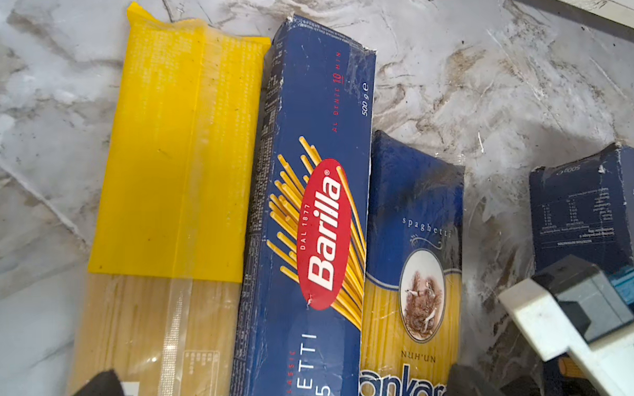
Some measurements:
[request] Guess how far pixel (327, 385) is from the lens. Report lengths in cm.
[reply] ~19.5 cm
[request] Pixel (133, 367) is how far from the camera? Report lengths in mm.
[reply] ~166 mm
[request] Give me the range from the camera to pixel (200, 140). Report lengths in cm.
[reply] ~19.7 cm
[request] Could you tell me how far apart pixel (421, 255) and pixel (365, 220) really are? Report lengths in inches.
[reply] ~2.1 in
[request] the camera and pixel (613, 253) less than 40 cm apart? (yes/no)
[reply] Yes
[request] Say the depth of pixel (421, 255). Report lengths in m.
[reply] ~0.250 m
